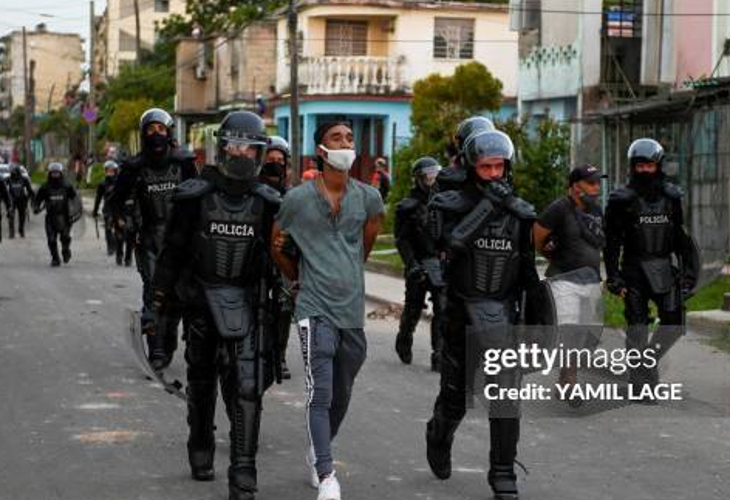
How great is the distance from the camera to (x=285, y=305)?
755 cm

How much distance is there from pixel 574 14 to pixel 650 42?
2.25 m

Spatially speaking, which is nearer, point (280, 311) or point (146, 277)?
point (280, 311)

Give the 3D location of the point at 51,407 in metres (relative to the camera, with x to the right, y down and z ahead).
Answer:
(-2.16, 1.09, 9.94)

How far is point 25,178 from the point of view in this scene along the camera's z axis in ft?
96.2

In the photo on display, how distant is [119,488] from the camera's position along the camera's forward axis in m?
7.39

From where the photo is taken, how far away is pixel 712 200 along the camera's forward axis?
2239cm

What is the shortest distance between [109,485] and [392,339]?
7509 millimetres

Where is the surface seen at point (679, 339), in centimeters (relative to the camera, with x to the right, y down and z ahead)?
(263, 75, 1200)

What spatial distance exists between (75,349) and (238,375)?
6284 millimetres

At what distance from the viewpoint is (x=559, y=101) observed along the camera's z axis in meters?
32.8

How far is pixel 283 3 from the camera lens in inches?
2101

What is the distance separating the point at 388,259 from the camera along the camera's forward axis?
24.6 meters

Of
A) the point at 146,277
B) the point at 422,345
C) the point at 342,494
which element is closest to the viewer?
the point at 342,494

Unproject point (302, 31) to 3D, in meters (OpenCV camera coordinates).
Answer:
(-2.02, -7.04, 46.59)

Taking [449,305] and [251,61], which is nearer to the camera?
[449,305]

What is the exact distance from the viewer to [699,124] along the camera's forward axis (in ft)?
76.1

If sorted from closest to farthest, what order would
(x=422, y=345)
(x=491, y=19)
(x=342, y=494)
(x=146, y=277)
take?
(x=342, y=494) < (x=146, y=277) < (x=422, y=345) < (x=491, y=19)

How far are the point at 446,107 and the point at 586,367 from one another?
17683mm

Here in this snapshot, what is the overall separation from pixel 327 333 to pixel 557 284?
3.32 meters

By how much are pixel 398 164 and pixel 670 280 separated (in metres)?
18.1

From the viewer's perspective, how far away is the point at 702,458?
8.54 metres

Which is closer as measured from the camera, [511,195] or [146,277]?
[511,195]
